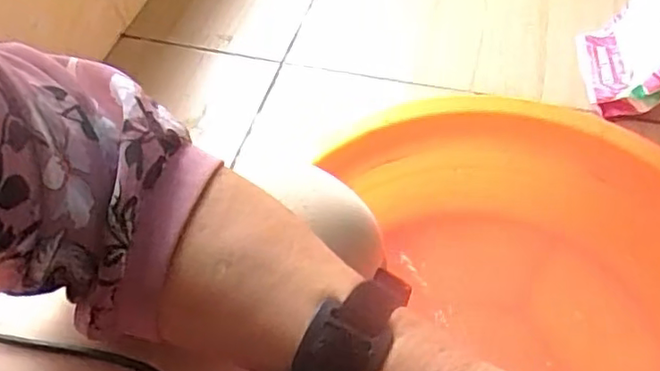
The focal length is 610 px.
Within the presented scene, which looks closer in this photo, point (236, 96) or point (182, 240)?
point (182, 240)

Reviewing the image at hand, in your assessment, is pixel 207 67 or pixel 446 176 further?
pixel 207 67

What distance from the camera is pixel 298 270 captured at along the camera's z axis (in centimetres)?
28.7

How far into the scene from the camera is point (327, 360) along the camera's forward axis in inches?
10.42

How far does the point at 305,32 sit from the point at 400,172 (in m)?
0.395

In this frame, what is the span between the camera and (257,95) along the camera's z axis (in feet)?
3.368

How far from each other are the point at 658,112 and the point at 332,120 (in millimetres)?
501

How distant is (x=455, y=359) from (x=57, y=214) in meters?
0.180

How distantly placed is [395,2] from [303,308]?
2.857 ft

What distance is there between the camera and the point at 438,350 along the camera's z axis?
0.267 metres

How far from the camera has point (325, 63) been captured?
958 millimetres

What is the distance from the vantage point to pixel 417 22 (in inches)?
39.91

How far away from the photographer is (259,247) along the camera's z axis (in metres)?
0.290

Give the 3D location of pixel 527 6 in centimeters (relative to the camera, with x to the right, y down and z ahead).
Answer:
(32.8, -29.7, 99.2)

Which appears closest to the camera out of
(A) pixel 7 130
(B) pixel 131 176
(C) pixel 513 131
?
(A) pixel 7 130

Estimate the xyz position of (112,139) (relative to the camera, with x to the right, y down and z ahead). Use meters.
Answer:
(-0.104, -0.023, 0.296)

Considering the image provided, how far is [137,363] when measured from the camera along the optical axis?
1.064 ft

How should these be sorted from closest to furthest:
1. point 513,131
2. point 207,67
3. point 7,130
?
1. point 7,130
2. point 513,131
3. point 207,67

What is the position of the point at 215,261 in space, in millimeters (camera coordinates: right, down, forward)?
(-53, 35, 288)

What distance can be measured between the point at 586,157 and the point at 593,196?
0.156 feet

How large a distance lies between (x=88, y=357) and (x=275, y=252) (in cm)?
12.8

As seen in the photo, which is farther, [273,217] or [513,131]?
[513,131]

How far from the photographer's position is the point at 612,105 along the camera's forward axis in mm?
815
